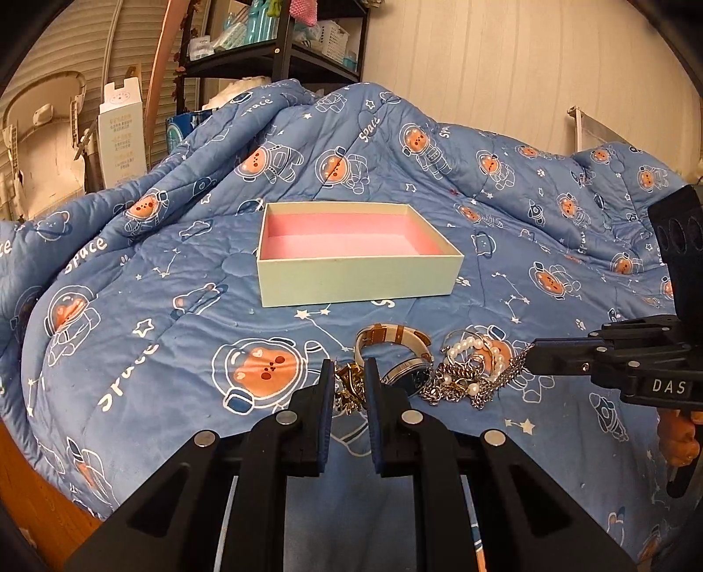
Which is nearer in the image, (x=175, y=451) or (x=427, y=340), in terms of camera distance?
(x=175, y=451)

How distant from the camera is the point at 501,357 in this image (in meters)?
0.22

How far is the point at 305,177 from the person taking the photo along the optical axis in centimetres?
43.7

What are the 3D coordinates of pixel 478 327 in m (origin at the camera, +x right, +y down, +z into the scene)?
(0.131, 0.032, 0.254)

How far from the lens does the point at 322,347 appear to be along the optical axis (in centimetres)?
20.6

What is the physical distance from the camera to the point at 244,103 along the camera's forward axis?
1.447ft

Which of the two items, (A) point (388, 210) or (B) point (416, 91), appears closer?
(A) point (388, 210)

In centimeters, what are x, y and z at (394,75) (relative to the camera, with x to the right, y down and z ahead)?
(22.9, -116.8, 105.5)

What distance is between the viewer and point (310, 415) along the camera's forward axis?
3.33 inches

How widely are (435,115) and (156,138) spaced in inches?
63.82

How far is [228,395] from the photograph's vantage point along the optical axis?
0.16 m

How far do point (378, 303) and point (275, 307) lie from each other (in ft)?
0.32

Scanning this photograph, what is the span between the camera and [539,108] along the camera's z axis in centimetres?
86.5

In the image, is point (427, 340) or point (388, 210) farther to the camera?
point (388, 210)

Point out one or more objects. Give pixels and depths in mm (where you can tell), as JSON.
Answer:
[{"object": "white carton", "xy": [122, 132]}, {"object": "gold chain", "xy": [349, 387]}, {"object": "pale green open box", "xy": [358, 282], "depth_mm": 245}, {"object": "blue quilt", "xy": [132, 282], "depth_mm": 230}, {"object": "wristwatch", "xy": [407, 359]}, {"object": "black shelf rack", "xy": [281, 49]}]

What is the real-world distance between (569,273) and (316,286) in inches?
16.81

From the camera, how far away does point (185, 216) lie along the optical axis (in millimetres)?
366

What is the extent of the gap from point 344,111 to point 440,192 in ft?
0.87
